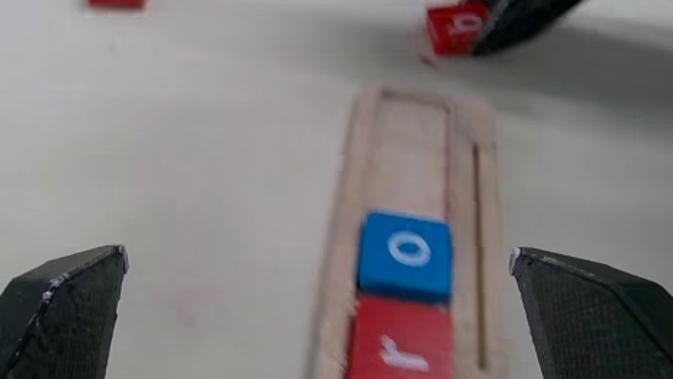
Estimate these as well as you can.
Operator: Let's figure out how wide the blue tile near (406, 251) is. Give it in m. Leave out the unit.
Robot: 0.031
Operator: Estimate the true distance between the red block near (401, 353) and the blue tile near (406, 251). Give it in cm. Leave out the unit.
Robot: 3.9
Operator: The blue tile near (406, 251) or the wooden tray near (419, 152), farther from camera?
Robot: wooden tray
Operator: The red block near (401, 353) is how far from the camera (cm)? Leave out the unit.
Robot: 17.2
